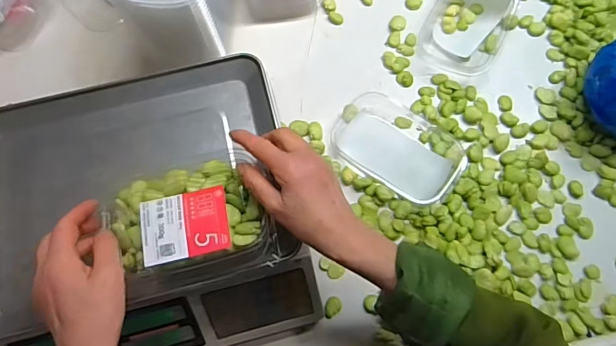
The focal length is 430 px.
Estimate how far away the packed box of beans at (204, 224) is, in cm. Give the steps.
Edge pixels: (123, 263), (269, 220)
Physical size ~ 15.0 cm
Size in pixels = sqrt((269 - 123)**2 + (263 - 220)**2) = 152 px
Depth = focal length * physical size / size in pixels = 430 * 15.0 / 152 = 42.4 cm
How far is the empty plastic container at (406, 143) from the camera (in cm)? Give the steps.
Edge pixels: (340, 114), (455, 183)
Physical size ~ 17.8 cm
Size in pixels = sqrt((455 - 340)**2 + (183 - 114)**2) = 134 px
Depth = focal length * physical size / size in pixels = 430 * 17.8 / 134 = 57.1 cm
